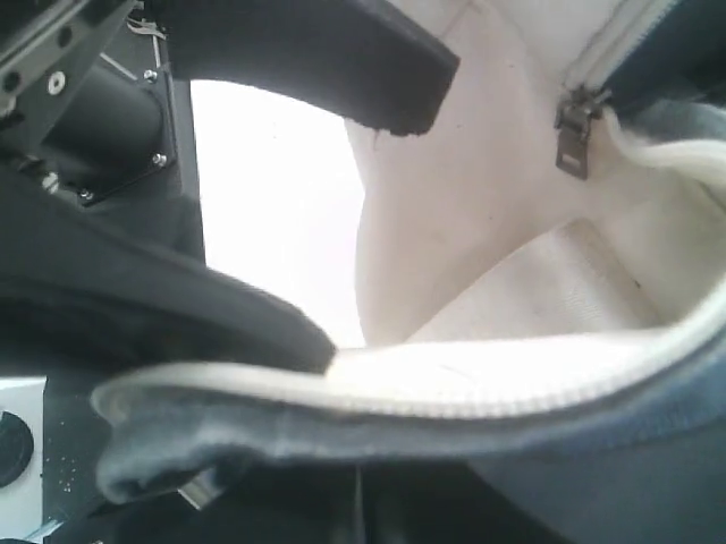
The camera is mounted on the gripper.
depth at the point at <293, 282> = 36cm.
the point at <209, 143> depth (from camera) = 42cm.
viewer distance to the point at <134, 77> = 47cm.
the point at <346, 193> range from camera = 35cm.
the point at <258, 95>–the point at <134, 77> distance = 13cm.
